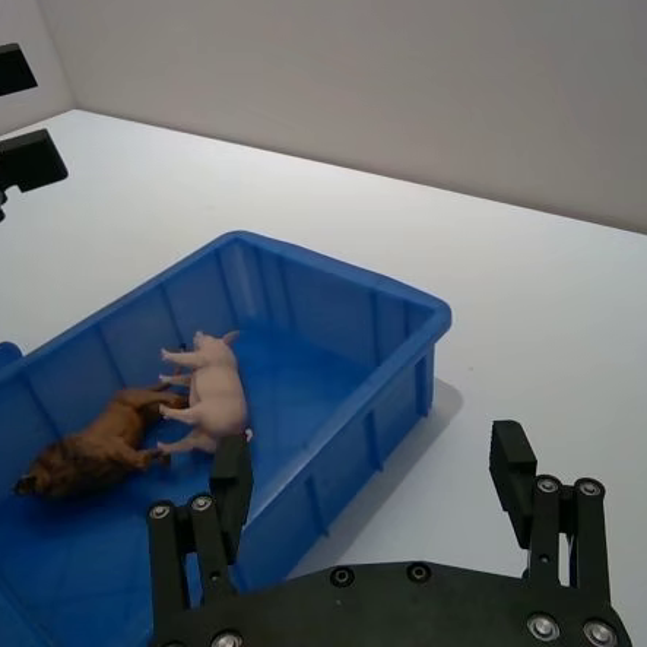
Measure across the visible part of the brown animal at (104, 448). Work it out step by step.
Physical size ≈ 3.6 cm
Edge pixels: (86, 426), (127, 478)
Apparent size = √((127 - 86)² + (478 - 426)²) = 66 px
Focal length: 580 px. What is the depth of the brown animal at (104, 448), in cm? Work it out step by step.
Depth = focal length × physical size / apparent size = 580 × 3.6 / 66 = 31.6 cm
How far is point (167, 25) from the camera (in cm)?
70.2
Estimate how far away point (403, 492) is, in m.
0.306
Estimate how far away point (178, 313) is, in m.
0.374
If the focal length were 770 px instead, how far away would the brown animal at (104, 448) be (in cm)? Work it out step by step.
Depth = focal length × physical size / apparent size = 770 × 3.6 / 66 = 42.0 cm
